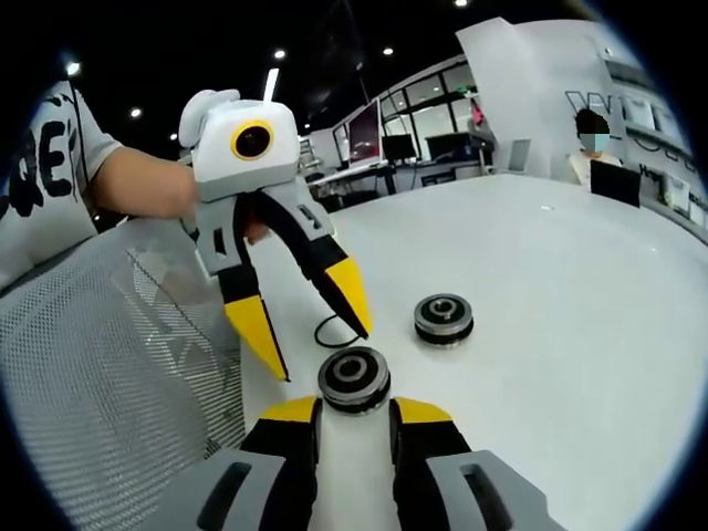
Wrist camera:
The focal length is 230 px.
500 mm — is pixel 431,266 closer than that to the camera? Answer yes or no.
yes
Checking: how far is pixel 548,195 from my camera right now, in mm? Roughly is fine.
454 mm
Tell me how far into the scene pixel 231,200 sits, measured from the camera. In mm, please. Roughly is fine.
139 mm
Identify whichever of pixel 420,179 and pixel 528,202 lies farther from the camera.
pixel 420,179
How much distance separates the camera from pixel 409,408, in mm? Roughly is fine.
90 mm
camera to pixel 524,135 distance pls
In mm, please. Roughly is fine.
1458 mm
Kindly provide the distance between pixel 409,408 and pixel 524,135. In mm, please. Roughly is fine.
2545 mm
